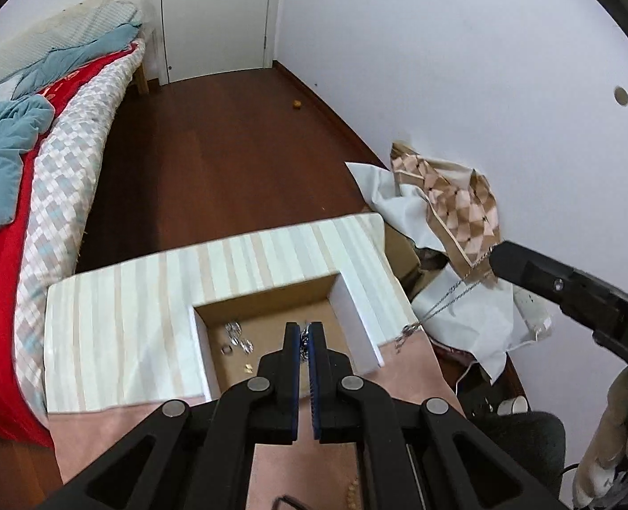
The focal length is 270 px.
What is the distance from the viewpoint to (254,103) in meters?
1.51

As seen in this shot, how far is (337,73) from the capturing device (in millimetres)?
1240

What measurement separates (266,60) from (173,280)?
2259 millimetres

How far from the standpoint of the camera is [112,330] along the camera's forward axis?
0.963ft

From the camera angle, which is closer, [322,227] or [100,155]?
[322,227]

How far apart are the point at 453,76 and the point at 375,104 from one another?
1.523 feet

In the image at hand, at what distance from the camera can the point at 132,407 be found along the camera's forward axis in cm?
24.2

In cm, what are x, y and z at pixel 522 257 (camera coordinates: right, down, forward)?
(9.8, 0.1, 10.1)

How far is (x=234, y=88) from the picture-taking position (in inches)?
63.70

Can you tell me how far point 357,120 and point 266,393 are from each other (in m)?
1.40

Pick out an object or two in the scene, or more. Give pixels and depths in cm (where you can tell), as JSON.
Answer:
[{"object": "open cardboard box", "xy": [355, 312], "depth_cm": 30.4}, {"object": "pink cloth", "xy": [411, 361], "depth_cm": 34.5}, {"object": "striped cloth", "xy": [121, 334], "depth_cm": 29.5}, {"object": "bed", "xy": [10, 186]}, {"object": "thin silver necklace", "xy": [431, 313]}]

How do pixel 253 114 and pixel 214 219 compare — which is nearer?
pixel 214 219

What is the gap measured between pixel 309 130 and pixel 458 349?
1.28m

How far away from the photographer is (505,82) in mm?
515

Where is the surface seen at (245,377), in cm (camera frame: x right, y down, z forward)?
(-8.3, 14.9, 30.1)

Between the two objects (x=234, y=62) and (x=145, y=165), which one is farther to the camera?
(x=234, y=62)

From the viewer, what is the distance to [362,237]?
451 mm

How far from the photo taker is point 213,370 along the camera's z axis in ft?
0.94
